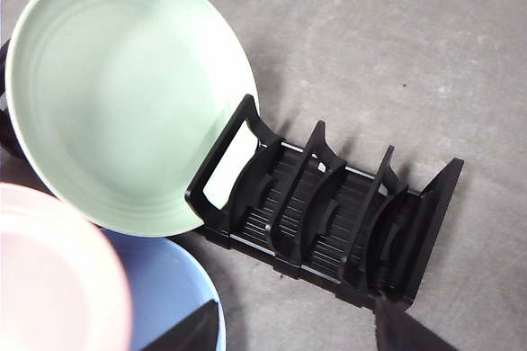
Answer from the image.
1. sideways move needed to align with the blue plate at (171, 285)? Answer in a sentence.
That's 10.6 centimetres to the left.
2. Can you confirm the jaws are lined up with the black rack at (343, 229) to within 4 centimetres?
Nope.
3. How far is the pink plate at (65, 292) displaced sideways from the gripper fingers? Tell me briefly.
16.8 centimetres to the left, roughly.
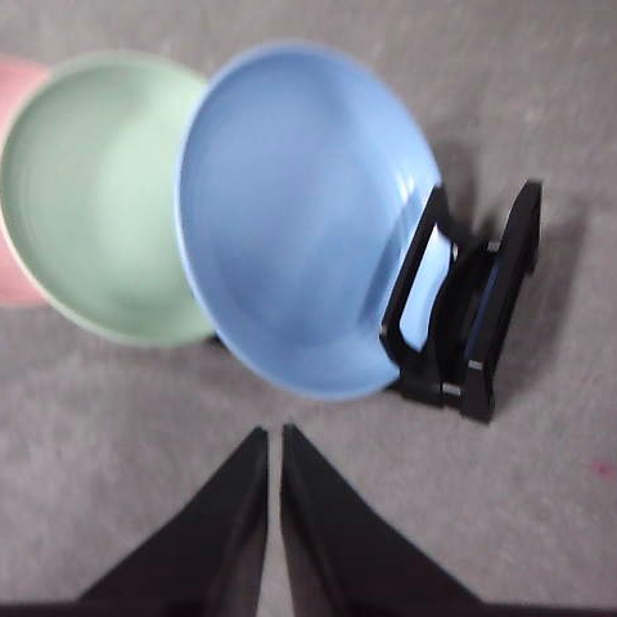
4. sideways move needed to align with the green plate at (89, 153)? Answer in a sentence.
That's 12.3 centimetres to the left.
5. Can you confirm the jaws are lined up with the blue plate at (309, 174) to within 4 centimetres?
Yep.
